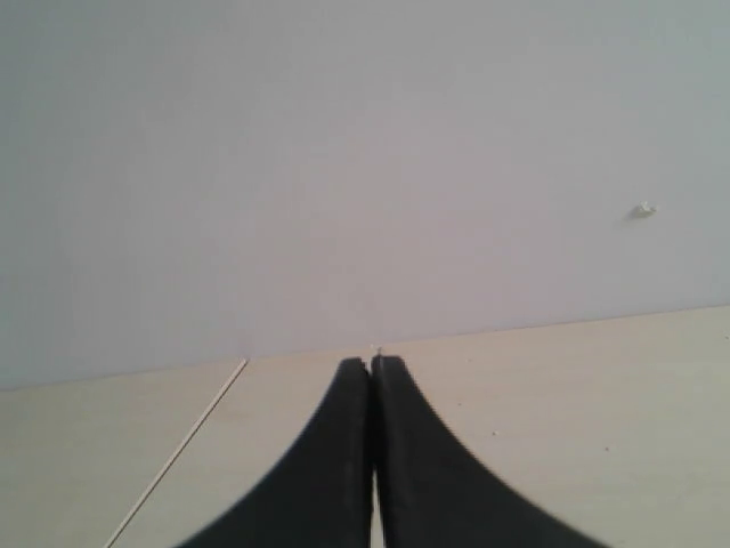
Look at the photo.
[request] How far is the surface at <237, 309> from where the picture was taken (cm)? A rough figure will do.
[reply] 74
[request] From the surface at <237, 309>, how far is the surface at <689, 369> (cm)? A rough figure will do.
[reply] 52
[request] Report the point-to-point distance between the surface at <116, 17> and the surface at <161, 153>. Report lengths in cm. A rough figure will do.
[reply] 15
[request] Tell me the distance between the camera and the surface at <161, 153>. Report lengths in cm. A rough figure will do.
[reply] 67
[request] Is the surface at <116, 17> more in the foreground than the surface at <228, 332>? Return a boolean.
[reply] True
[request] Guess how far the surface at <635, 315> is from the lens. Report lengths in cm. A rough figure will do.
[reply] 67
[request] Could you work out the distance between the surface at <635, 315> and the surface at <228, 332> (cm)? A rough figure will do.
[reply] 51
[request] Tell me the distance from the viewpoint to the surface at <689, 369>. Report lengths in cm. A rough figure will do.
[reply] 54
